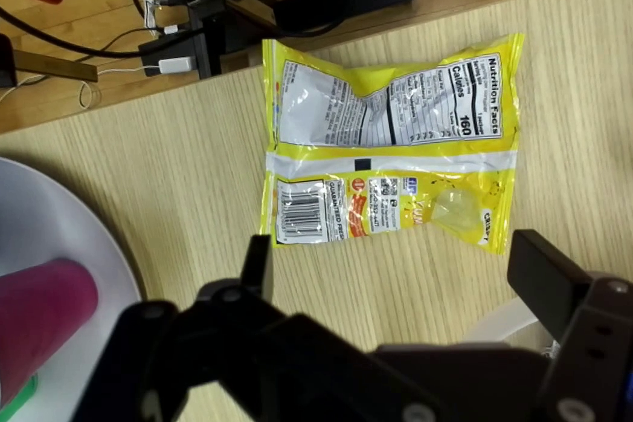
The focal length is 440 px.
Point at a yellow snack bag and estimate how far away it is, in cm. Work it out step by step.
Position in the image: (389, 156)
Opposite edges: (270, 139), (518, 143)
Apparent size = √((518 - 270)² + (143 - 139)²) = 248 px
True size ≈ 14.7 cm
Distance from the camera = focal length · true size / apparent size = 440 · 14.7 / 248 = 26.1 cm
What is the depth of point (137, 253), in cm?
34.4
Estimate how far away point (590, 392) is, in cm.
7.3
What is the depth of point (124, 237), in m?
0.343
